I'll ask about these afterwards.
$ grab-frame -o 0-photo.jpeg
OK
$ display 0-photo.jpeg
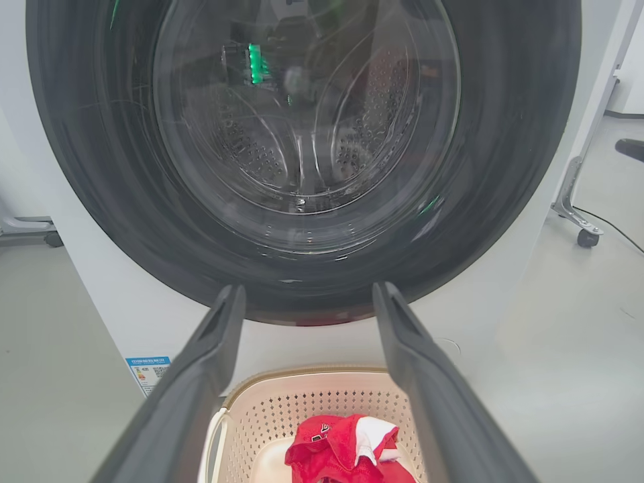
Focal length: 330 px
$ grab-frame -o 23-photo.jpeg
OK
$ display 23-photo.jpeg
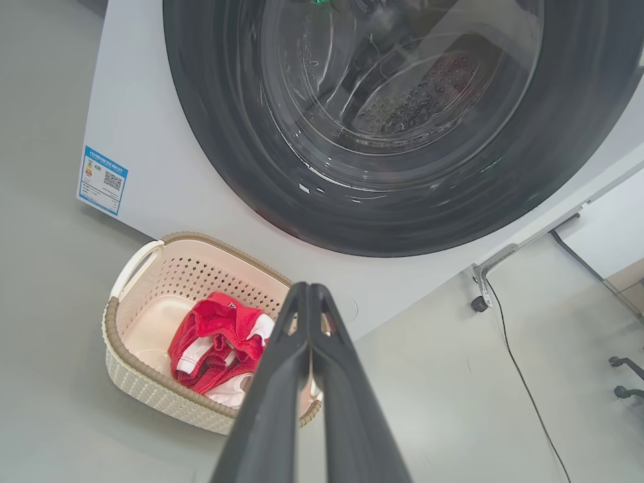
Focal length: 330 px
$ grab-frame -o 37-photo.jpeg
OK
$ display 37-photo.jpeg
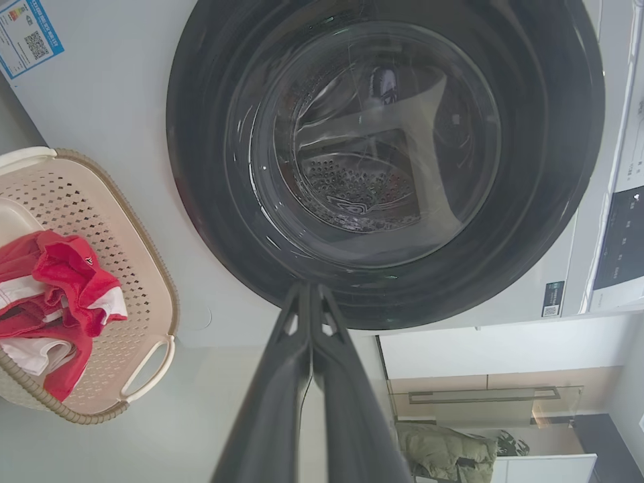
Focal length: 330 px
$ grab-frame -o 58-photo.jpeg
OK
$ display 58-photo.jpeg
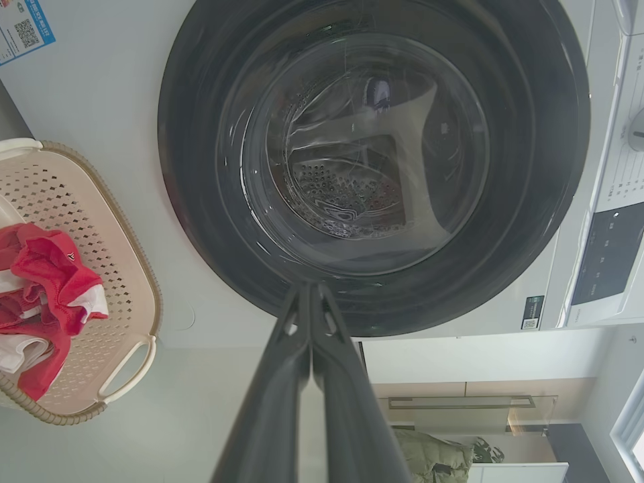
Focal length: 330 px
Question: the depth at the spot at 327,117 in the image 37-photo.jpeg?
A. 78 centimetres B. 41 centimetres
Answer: B

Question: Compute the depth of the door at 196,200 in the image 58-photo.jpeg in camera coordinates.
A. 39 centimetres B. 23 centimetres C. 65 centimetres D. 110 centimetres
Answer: A

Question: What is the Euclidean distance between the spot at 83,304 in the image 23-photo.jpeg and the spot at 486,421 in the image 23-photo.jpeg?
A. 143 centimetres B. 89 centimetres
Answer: B

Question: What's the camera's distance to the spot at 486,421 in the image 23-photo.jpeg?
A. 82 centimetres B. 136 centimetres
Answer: A

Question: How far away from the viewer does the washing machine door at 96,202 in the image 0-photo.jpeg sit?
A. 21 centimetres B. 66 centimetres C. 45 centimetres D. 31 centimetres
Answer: D

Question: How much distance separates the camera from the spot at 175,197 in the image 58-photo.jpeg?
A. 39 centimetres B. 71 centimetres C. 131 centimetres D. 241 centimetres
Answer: A

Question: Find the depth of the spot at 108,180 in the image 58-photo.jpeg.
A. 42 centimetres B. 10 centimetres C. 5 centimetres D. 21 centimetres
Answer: A

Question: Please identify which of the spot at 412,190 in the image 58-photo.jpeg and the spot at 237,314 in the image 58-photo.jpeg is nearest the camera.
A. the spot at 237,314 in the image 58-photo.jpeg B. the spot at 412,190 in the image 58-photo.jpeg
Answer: B

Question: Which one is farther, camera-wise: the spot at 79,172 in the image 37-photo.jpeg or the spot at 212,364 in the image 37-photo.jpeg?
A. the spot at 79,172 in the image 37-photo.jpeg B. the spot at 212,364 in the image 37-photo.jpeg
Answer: B

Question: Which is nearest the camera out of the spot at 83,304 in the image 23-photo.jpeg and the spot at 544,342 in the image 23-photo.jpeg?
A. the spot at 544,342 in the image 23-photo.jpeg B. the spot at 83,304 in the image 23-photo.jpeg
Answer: B

